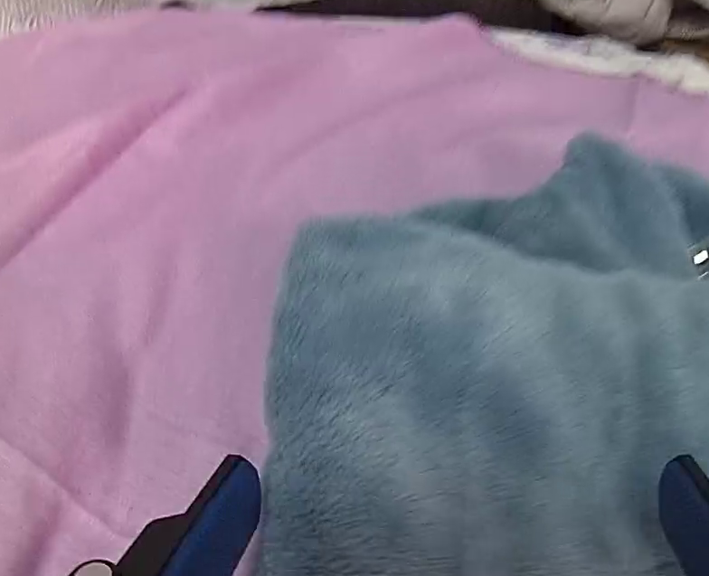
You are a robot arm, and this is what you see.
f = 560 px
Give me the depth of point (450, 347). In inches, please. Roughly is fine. 6 in from the camera.
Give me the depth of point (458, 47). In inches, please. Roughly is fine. 13 in from the camera.
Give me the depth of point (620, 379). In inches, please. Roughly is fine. 6 in from the camera.
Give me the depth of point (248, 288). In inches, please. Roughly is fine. 9 in from the camera.
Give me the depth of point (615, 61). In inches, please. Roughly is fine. 14 in from the camera.
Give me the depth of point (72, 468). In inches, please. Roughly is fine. 6 in from the camera.
